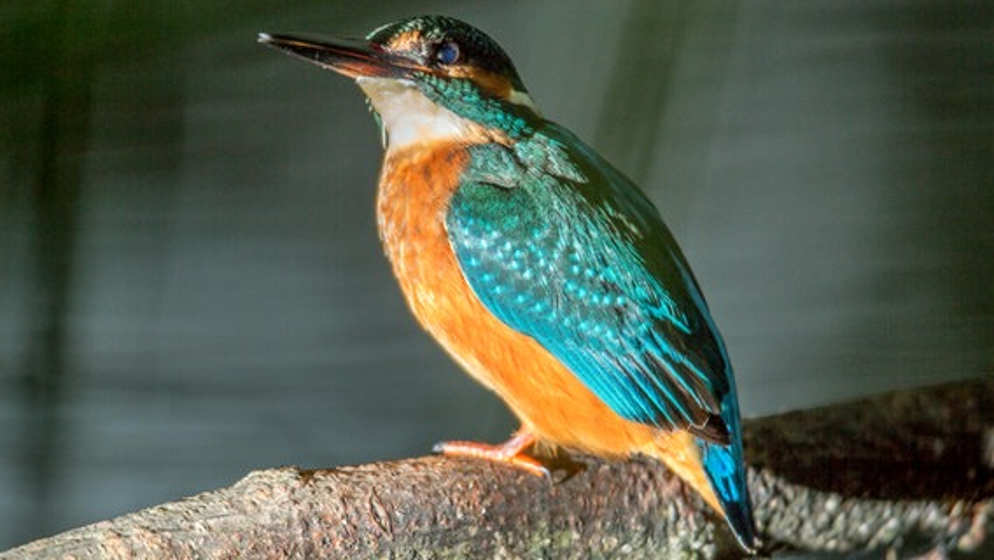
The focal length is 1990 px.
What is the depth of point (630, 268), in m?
0.423
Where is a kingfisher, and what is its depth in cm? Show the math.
Pixel: (538, 263)
Endpoints: (370, 37), (753, 546)
Span in the image = √((753 − 370)² + (546 − 37)²) = 637 px
Real span ≈ 13.6 cm
Depth = focal length × real span / span in the image = 1990 × 13.6 / 637 = 42.5 cm
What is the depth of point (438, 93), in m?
0.420
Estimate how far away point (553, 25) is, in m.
0.566
